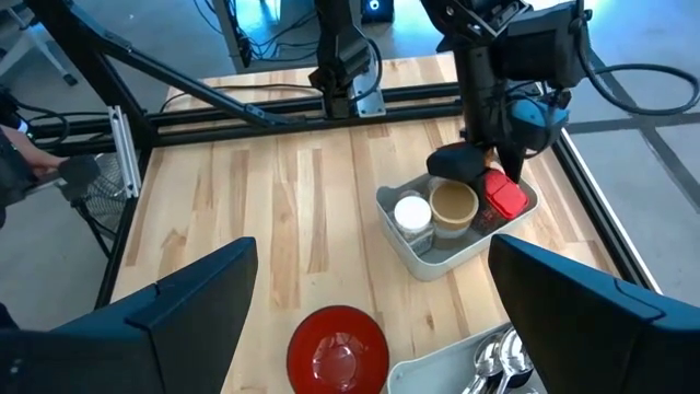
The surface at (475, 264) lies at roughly 513 mm from the camera.
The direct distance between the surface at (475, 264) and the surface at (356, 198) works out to 208 mm.
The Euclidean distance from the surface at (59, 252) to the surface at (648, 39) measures 3215 mm.
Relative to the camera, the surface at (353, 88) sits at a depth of 648 mm.
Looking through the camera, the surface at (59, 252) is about 1445 mm away.
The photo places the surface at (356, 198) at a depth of 585 mm.
